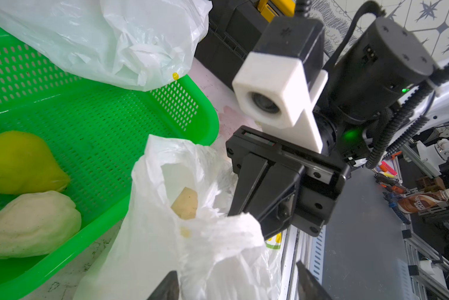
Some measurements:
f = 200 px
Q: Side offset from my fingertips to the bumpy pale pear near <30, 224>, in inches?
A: From here, 8.7 in left.
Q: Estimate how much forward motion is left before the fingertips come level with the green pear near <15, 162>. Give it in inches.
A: About 5.5 in.
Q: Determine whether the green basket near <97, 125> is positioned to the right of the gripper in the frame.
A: No.
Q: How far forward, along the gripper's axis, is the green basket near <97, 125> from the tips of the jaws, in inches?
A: Around 11.0 in to go.
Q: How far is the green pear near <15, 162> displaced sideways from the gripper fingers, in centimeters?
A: It comes to 25.1 cm left.
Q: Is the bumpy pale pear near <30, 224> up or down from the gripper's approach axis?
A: The gripper should go down.
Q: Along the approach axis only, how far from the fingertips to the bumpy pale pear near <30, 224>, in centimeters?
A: 9.9 cm or so.
